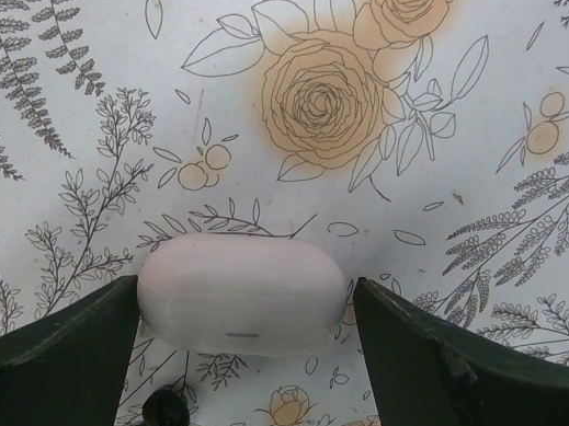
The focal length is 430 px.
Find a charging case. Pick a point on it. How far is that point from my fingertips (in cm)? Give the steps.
Where the fingertips would meet: pixel (247, 288), depth ≈ 14.9 cm
Charging case: pixel (243, 295), depth ≈ 13.0 cm
Ahead = object depth - fingertip depth = 13.0 - 14.9 = -1.9 cm
Right of the fingertips ≈ -0.1 cm
Down from the fingertips ≈ 0.0 cm
Distance = √(ahead² + right² + down²) = √((-1.9)² + (-0.1)² + 0.0²) = 1.9 cm
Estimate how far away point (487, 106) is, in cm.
14.1
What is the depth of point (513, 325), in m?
0.166
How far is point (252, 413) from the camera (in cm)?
17.0
